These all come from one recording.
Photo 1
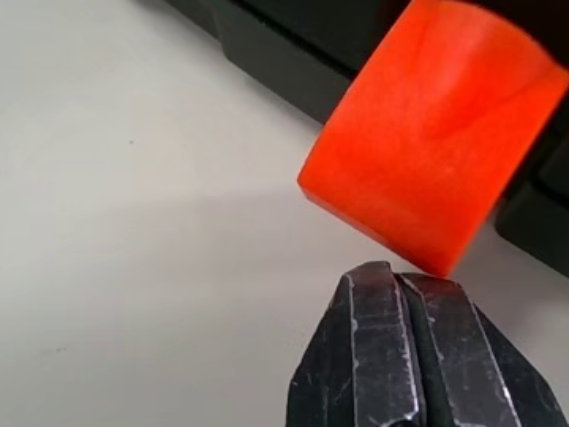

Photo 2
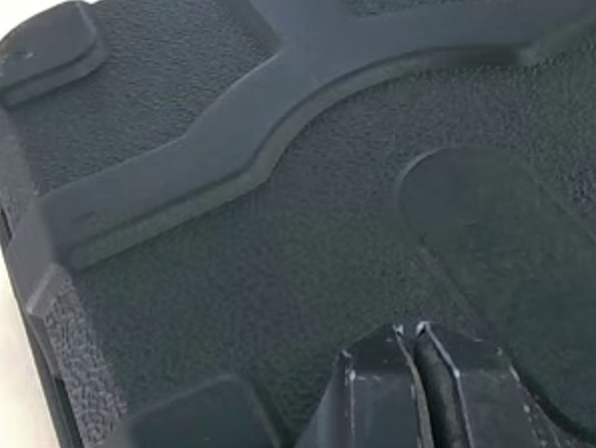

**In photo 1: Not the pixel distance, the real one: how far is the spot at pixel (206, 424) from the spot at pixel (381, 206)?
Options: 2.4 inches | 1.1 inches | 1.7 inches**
2.4 inches

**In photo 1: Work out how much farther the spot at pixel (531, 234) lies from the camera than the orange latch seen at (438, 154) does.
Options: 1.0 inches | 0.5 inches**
1.0 inches

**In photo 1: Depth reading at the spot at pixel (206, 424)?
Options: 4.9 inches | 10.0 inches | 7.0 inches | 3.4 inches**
4.9 inches

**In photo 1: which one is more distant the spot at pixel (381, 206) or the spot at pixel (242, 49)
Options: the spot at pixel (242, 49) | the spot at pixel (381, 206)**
the spot at pixel (242, 49)

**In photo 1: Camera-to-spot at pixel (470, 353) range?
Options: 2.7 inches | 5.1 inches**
2.7 inches

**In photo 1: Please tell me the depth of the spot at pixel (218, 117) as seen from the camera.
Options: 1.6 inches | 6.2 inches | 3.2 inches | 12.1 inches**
6.2 inches

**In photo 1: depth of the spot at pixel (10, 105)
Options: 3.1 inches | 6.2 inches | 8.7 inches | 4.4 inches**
6.2 inches

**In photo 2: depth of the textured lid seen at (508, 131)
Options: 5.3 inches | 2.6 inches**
5.3 inches

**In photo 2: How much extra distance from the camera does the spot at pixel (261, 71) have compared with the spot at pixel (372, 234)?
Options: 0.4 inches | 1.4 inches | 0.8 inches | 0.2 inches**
1.4 inches

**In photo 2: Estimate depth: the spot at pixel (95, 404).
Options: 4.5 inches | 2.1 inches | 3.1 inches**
4.5 inches

